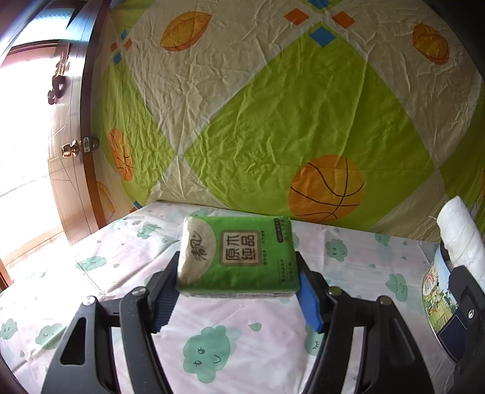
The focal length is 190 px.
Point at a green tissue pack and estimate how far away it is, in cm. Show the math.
Position in the image: (243, 256)
Edges: (179, 257), (295, 257)
Apparent span = 295 - 179 = 116 px
Real span ~ 6.6 cm
Distance = focal length * real span / apparent span = 190 * 6.6 / 116 = 10.8 cm
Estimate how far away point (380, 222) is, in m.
0.308
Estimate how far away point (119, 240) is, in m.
0.318
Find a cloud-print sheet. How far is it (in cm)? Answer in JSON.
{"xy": [221, 346], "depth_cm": 14.4}
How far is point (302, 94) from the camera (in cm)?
25.7
